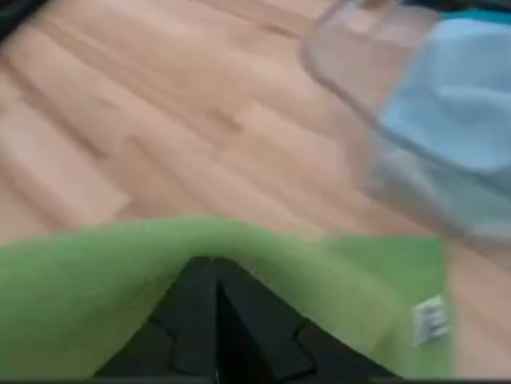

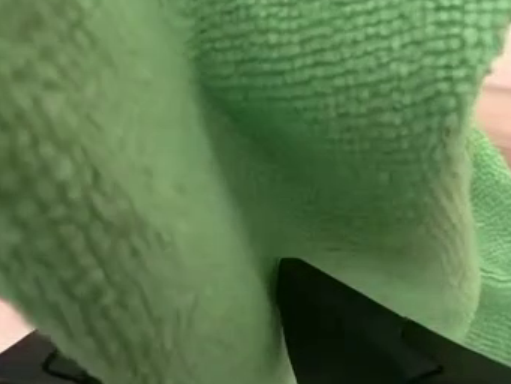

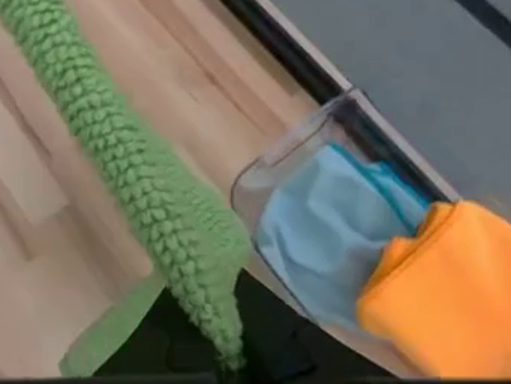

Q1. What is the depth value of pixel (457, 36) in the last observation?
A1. ~1653mm

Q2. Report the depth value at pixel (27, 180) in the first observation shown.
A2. ~407mm

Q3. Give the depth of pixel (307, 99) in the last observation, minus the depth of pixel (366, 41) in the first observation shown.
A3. 112mm

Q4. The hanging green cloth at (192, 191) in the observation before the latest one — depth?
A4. ~77mm

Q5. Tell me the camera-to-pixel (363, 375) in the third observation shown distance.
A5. ~62mm

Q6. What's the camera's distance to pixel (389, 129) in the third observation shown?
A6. ~491mm

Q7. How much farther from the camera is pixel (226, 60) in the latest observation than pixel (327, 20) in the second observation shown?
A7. 428mm

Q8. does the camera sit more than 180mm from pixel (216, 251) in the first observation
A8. no

